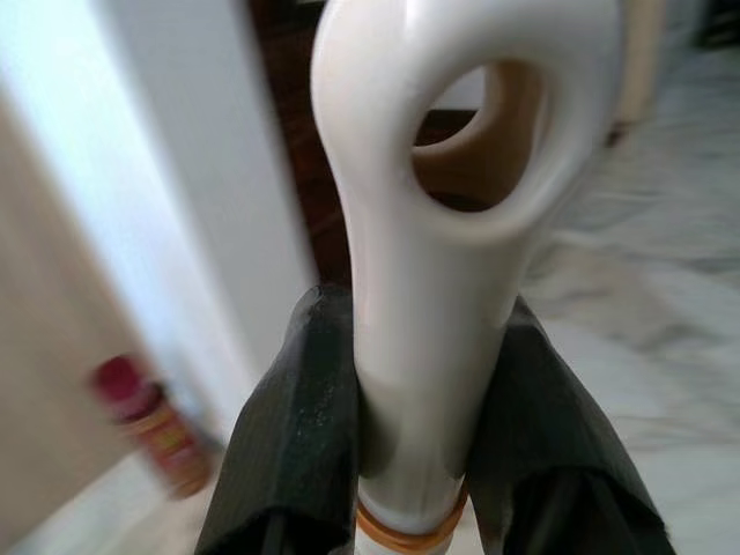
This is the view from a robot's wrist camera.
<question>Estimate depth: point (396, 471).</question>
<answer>About 7.3 cm</answer>
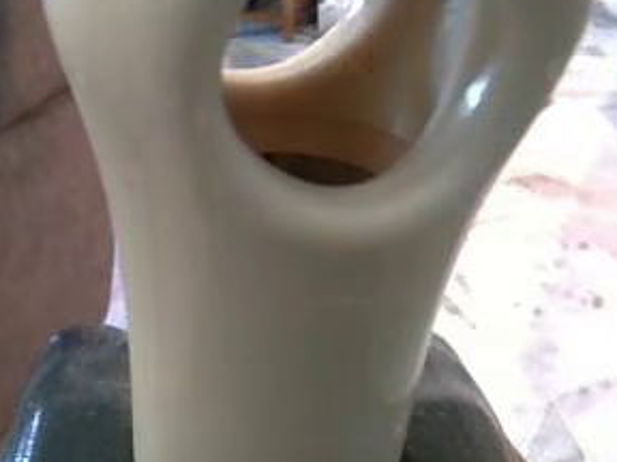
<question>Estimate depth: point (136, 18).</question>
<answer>About 7.2 cm</answer>
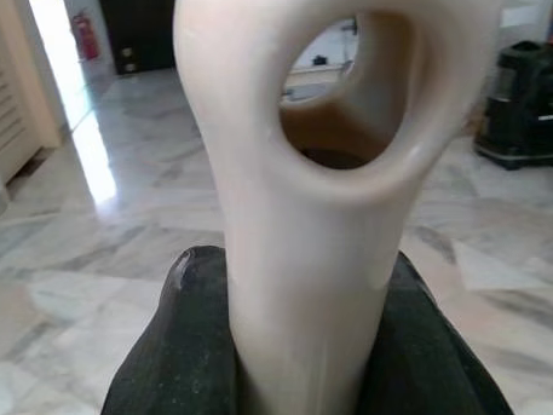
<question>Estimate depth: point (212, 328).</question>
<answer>About 6.6 cm</answer>
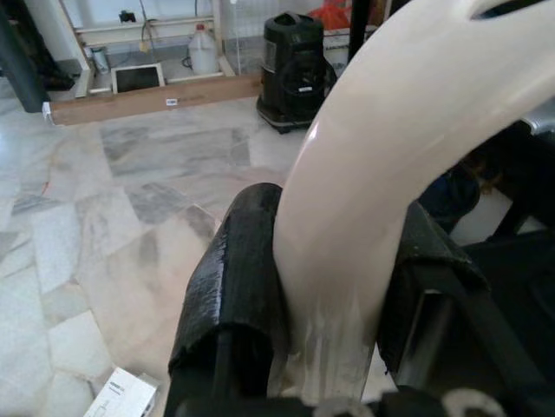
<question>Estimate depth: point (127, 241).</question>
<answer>About 110.9 cm</answer>
